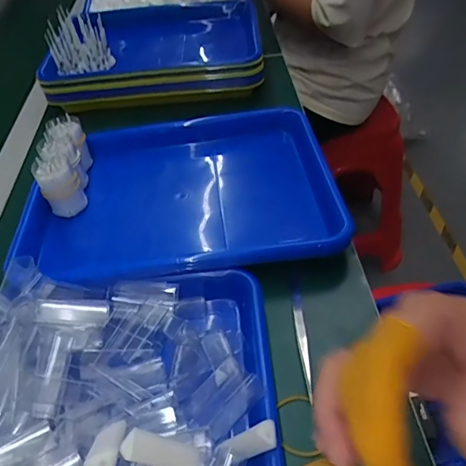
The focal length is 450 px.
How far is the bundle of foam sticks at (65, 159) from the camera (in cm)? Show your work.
Edges: (67, 113), (55, 215)
Physical size ≈ 12.0 cm
Size in pixels = √((67 - 55)² + (215 - 113)²) = 103 px
Depth = focal length × physical size / size in pixels = 450 × 12.0 / 103 = 52.4 cm
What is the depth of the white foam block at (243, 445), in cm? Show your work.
Edges: (217, 450), (273, 421)
Physical size ≈ 4.2 cm
Size in pixels = √((273 - 217)² + (450 - 421)²) = 63 px
Depth = focal length × physical size / size in pixels = 450 × 4.2 / 63 = 30.0 cm
